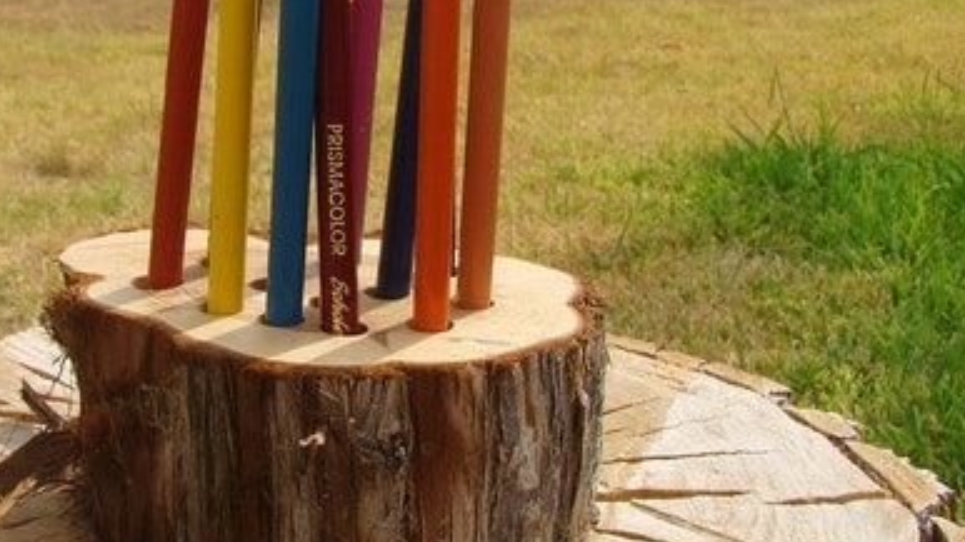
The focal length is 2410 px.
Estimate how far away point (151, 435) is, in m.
0.52
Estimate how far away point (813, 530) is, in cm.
57.0
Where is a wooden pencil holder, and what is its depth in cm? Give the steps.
Position in the image: (333, 453)
Opposite edges: (78, 418), (593, 488)
Size in pixels = √((593 − 78)² + (488 − 418)²) = 520 px
Real size ≈ 11.1 cm
Depth = focal length × real size / size in pixels = 2410 × 11.1 / 520 = 51.4 cm
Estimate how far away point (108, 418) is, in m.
0.53
